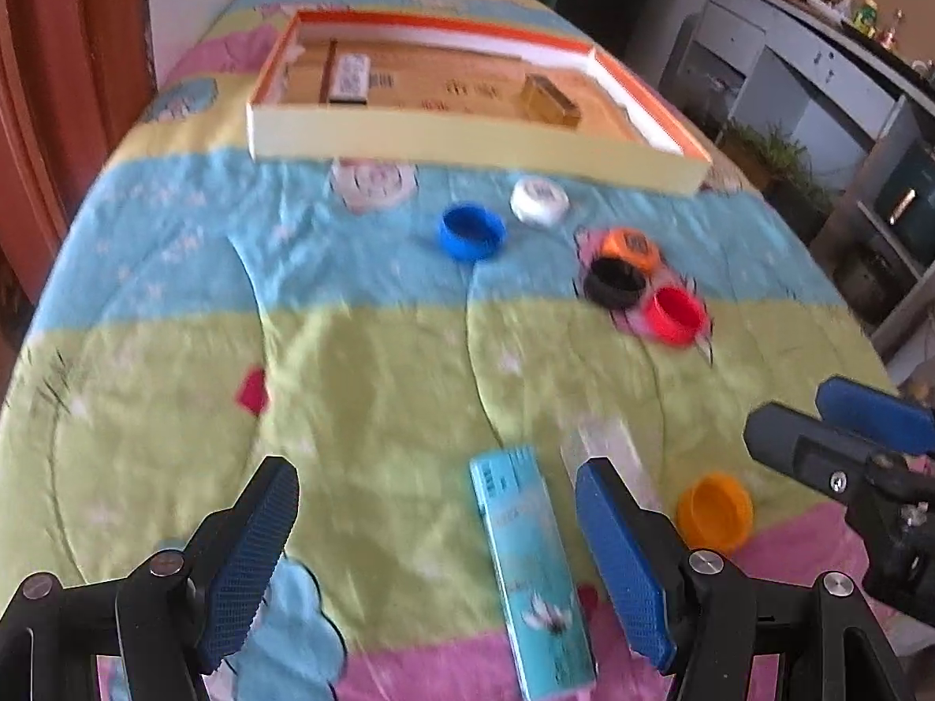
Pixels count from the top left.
the blue cap at column 473, row 231 width (real) - 3 centimetres
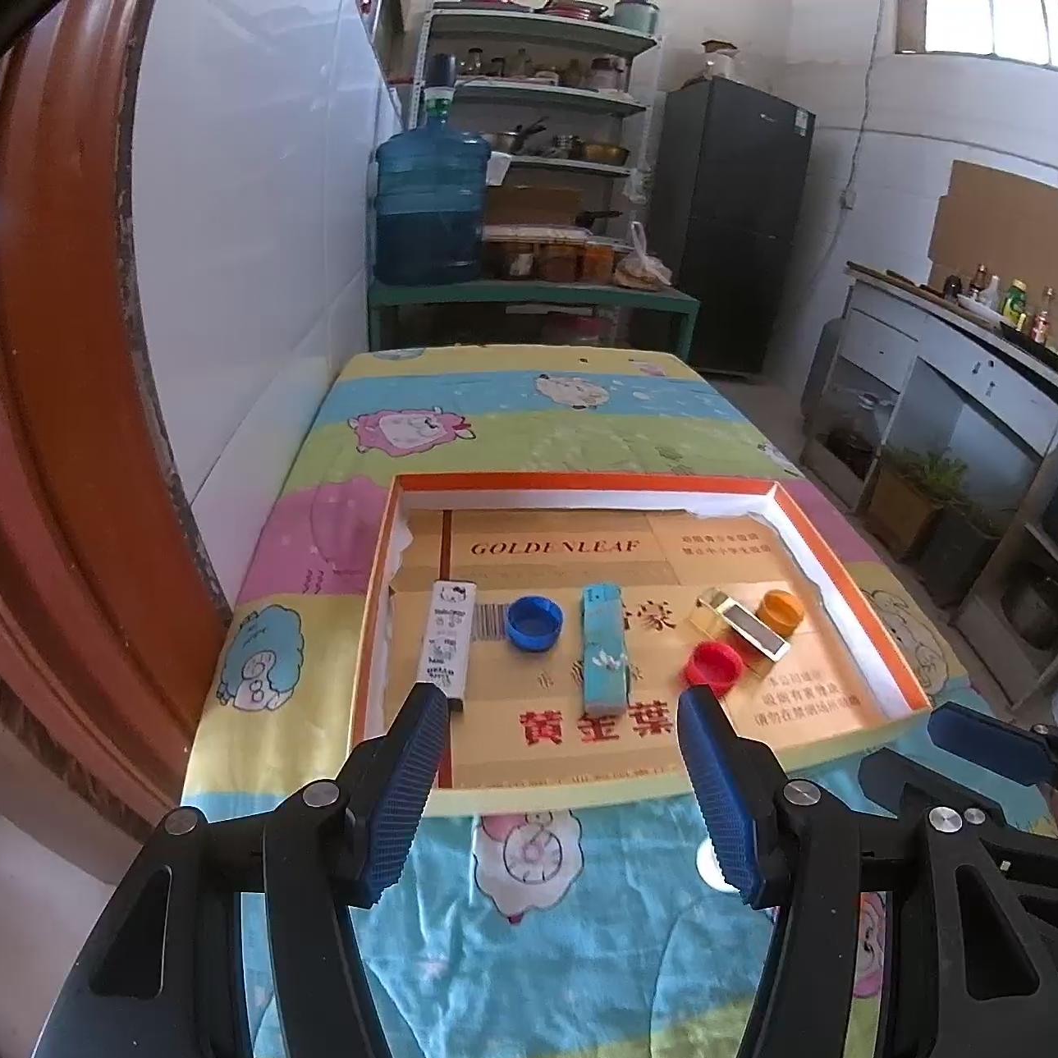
the blue bottle cap at column 532, row 616 width (real) - 3 centimetres
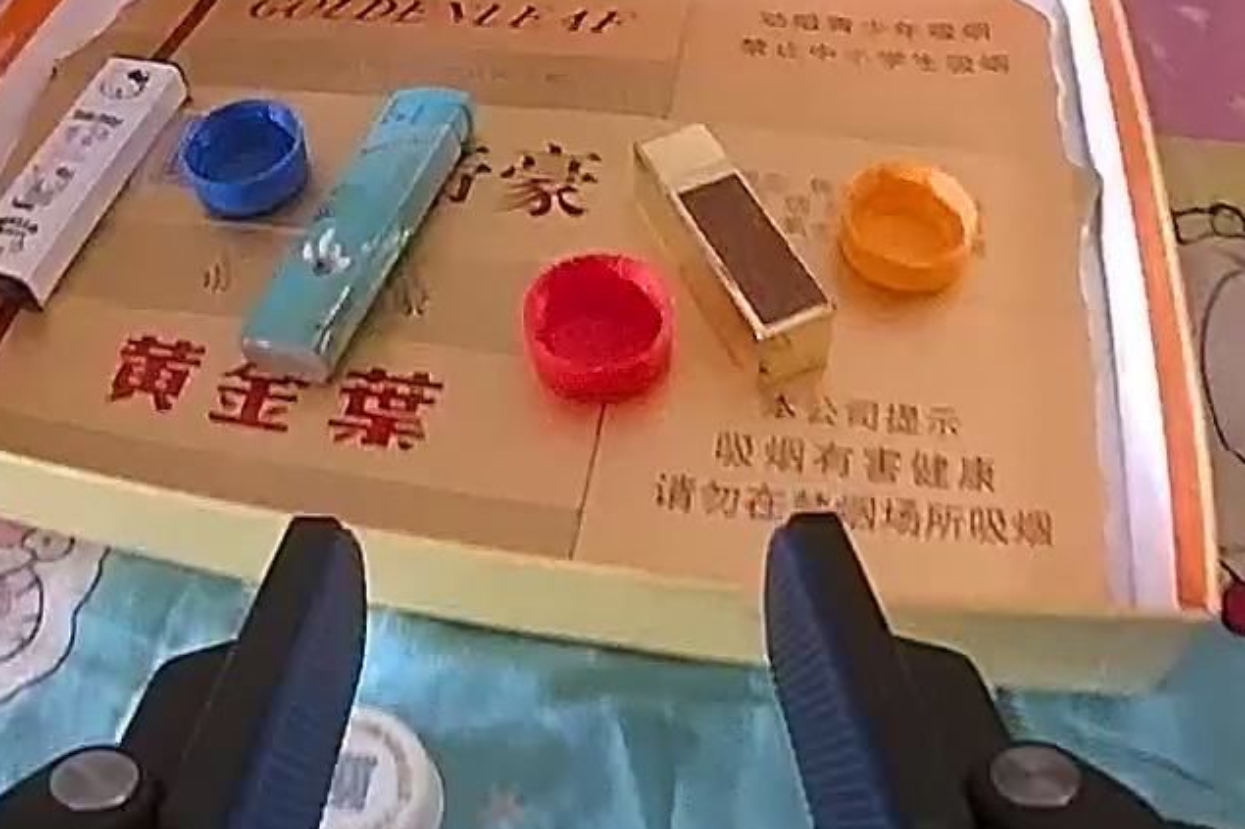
the red cap at column 591, row 314 width (real) - 3 centimetres
